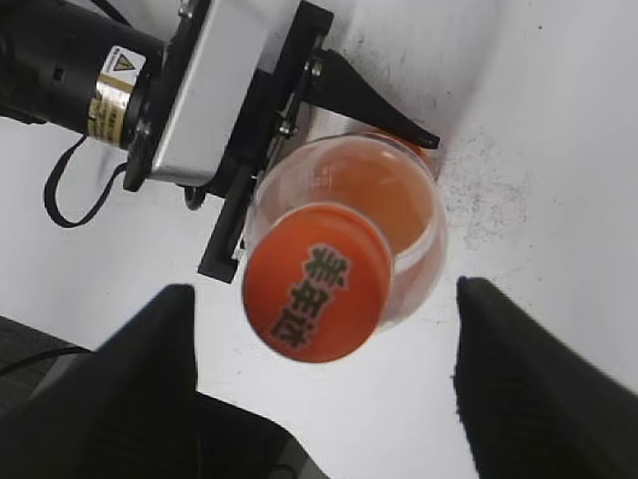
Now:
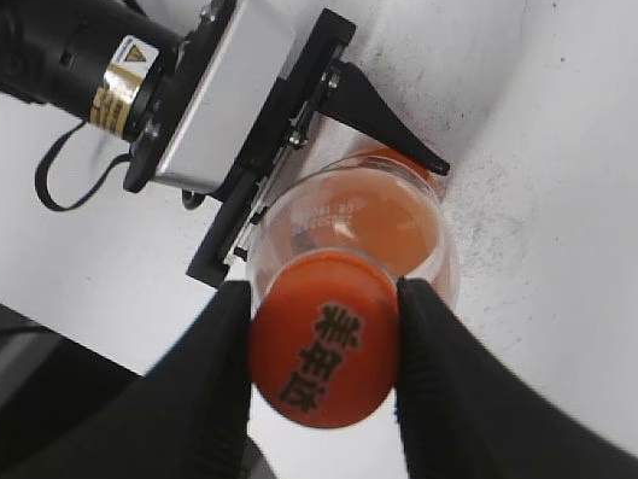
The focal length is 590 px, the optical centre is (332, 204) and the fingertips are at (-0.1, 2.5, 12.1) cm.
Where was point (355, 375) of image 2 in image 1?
[343, 313]
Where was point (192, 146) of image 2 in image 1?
[183, 138]
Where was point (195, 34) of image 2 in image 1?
[176, 32]
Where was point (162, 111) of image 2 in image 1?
[152, 110]
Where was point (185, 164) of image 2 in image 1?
[178, 157]
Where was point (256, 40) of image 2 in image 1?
[232, 32]
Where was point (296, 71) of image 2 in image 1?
[280, 65]
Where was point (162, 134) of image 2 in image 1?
[153, 131]
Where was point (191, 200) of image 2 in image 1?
[193, 200]
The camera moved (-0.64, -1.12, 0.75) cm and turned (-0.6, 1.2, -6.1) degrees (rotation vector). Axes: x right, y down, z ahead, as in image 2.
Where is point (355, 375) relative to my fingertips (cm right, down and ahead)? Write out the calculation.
In image 1: (343, 313)
Lens distortion: small
Without the rotation = (343, 313) rotated by (0.6, -1.2, 6.1) degrees = (319, 307)
Parallax in y = 307 − 375 = -68 px
Pixels from centre = 307 − 204 = 103 px
Depth = (focal length × move down − pixels from centre × move ahead) / parallax = (590 × (-1.12) − 103 × 0.75) / (-68) = (-660.8 − 77.25) / (-68) = -738.05 / (-68) = 10.9 cm
Right of the camera = (x − centre x) × depth / focal length = (355 − 332) × 10.9 / 590 = 0.4 cm
Down from the camera = (y − centre y) × depth / focal length = (375 − 204) × 10.9 / 590 = 3.2 cm
Offset = (right, down, depth) − fingertips = (0.4, 3.2, 10.9) − (-0.1, 2.5, 12.1) = (0.5, 0.7, -1.2) cm
Between the fingers? yes
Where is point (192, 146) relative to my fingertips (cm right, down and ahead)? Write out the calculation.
In image 1: (183, 138)
Lens distortion: small
Without the rotation = (183, 138) rotated by (0.6, -1.2, 6.1) degrees = (178, 115)
Parallax in y = 115 − 146 = -31 px
Pixels from centre = 115 − 204 = -89 px
Depth = (focal length × move down − pixels from centre × move ahead) / parallax = (590 × (-1.12) − (-89) × 0.75) / (-31) = (-660.8 − (-66.75)) / (-31) = -594.05 / (-31) = 19.2 cm
Right of the camera = (x − centre x) × depth / focal length = (192 − 332) × 19.2 / 590 = -4.6 cm
Down from the camera = (y − centre y) × depth / focal length = (146 − 204) × 19.2 / 590 = -1.9 cm
Offset = (right, down, depth) − fingertips = (-4.6, -1.9, 19.2) − (-0.1, 2.5, 12.1) = (-4.5, -4.4, 7.1) cm
Between the fingers? no
